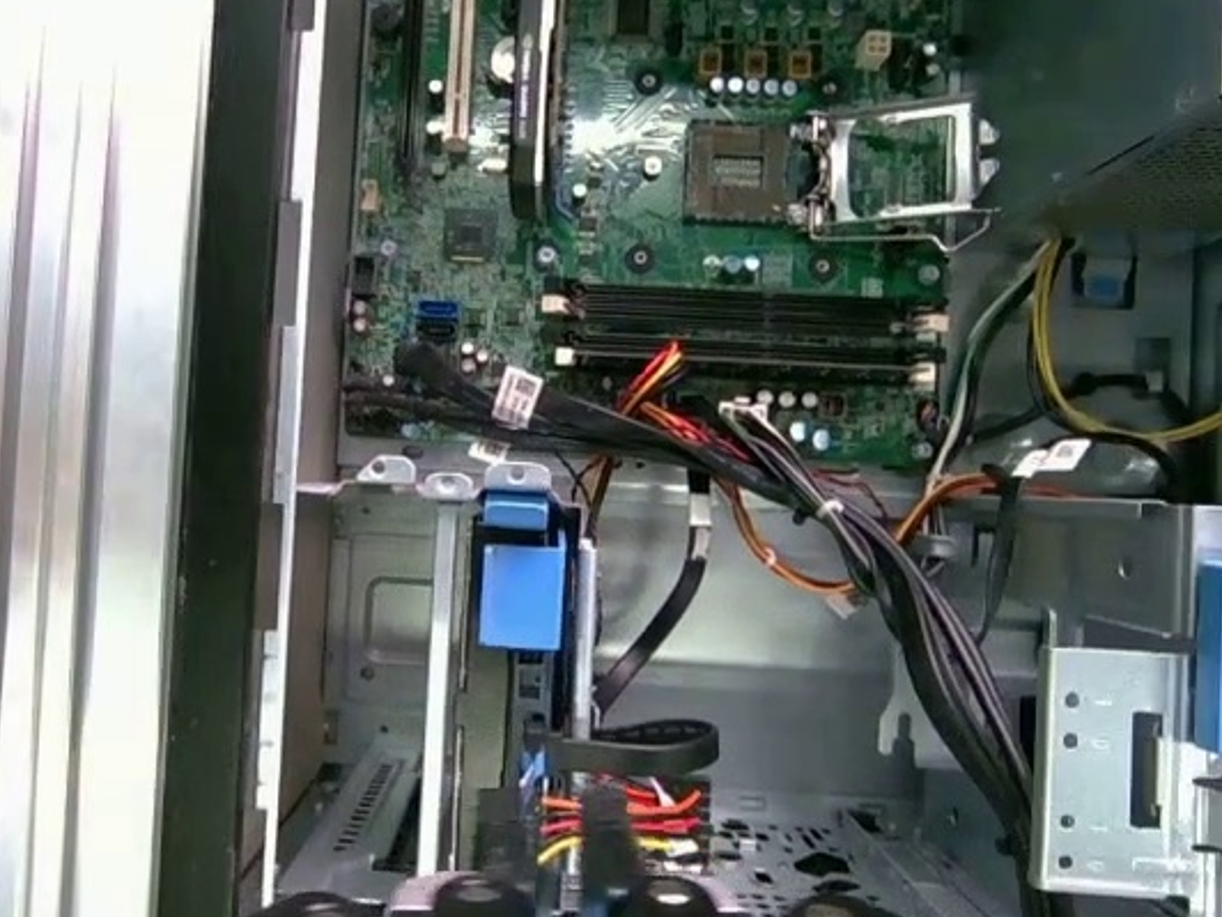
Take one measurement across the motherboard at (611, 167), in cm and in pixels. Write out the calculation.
Real span ≈ 24.0 cm
Endpoints: (359, 155), (949, 184)
Span in pixels = √((949 − 359)² + (184 − 155)²) = 591 px
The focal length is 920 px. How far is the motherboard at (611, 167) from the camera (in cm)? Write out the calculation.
Depth = focal length × real span / span in pixels = 920 × 24.0 / 591 = 37.4 cm
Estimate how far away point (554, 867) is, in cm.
23.6
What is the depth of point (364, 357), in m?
0.38
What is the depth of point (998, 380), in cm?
37.4
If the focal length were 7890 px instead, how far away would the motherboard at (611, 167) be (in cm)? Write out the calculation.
Depth = focal length × real span / span in pixels = 7890 × 24.0 / 591 = 320.4 cm
